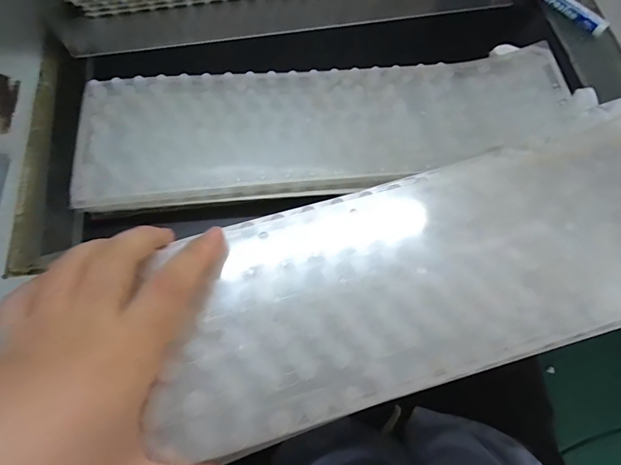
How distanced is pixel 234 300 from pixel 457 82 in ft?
0.933

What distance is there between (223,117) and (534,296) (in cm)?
26.3

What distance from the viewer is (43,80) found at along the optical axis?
0.376m

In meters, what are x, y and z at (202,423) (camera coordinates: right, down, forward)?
(-0.053, 0.093, 0.188)

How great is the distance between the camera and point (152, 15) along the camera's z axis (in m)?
0.419

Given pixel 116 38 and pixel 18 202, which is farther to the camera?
pixel 116 38

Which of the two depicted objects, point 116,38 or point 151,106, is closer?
point 151,106

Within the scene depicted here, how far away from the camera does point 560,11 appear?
0.426 metres

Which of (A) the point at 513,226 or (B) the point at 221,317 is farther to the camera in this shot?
(A) the point at 513,226

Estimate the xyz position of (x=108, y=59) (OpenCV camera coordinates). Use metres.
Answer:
(-0.203, -0.174, 0.389)

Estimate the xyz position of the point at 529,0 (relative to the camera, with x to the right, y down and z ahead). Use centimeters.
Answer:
(24.9, -26.4, 43.8)

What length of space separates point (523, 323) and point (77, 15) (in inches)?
19.11

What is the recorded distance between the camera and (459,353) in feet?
0.675

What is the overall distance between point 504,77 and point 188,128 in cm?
28.2

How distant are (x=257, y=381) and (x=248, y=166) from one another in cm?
16.8

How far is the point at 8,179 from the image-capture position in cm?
33.3

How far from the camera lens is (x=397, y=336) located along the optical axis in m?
0.208

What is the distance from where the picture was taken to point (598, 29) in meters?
0.411

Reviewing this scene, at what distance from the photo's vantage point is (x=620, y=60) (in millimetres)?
409

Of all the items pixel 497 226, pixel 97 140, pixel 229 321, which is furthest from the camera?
pixel 97 140

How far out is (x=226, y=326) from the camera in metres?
0.205

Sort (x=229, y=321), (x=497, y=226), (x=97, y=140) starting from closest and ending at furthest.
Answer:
1. (x=229, y=321)
2. (x=497, y=226)
3. (x=97, y=140)

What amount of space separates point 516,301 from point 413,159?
0.142 meters
